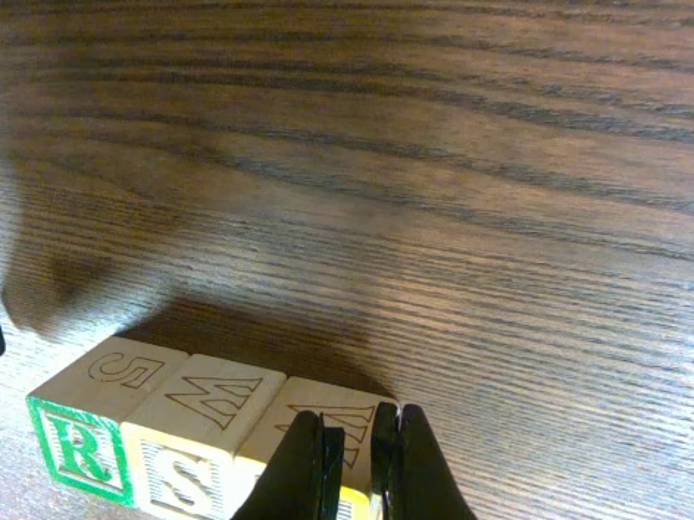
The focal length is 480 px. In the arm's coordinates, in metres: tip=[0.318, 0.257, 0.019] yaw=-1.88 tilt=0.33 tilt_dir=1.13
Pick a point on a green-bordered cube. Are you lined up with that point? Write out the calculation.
Green-bordered cube: pixel (81, 404)
Going straight down, the gripper lands at: (363, 361)
Gap right in the image: about -0.064 m
Gap up in the image: about -0.009 m
Image right, in the arm's axes = (cos(yaw), sin(yaw)) = (cos(-1.88), sin(-1.88)) = (-0.304, -0.953)
Image up, in the arm's axes = (-sin(yaw), cos(yaw)) = (0.953, -0.304)
Move = gap right * image right + gap up * image up = -0.064 * (-0.304, -0.953) + (-0.009) * (0.953, -0.304) = (0.011, 0.064) m
Goal = tip + move = (0.318, 0.257) + (0.011, 0.064) = (0.329, 0.321) m
Distance to move = sqrt(0.011^2 + 0.064^2) = 0.065 m
Lined up (within 0.02 m)? 0.065 >= 0.02, so no
